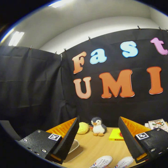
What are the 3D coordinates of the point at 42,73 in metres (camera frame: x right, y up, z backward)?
(-0.656, 0.184, -1.077)

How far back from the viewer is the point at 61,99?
1177 millimetres

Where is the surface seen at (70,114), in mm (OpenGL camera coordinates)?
(-242, -564, -1149)

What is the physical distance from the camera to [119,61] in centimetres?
69.7

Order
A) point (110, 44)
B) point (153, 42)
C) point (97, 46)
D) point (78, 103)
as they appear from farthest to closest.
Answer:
point (78, 103)
point (97, 46)
point (110, 44)
point (153, 42)

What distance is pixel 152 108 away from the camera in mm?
466

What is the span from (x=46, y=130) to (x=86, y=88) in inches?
38.55

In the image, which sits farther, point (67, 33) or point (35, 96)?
point (67, 33)

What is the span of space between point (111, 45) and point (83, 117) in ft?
3.895

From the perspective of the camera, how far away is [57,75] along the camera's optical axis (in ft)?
4.163

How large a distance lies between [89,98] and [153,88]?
2.436ft

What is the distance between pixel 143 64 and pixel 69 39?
1615 mm

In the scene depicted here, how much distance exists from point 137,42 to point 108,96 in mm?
768

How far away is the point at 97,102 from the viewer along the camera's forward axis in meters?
0.863

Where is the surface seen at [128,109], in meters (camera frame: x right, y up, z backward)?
(0.430, -0.289, -0.632)

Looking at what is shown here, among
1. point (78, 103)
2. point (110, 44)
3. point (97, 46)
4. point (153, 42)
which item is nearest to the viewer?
point (153, 42)

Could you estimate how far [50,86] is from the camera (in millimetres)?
1125

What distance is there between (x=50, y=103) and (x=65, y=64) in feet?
2.580

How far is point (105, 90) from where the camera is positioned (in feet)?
2.619

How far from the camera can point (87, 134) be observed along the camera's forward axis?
581 mm

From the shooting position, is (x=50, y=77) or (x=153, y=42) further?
(x=50, y=77)

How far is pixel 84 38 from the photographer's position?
1.189 meters
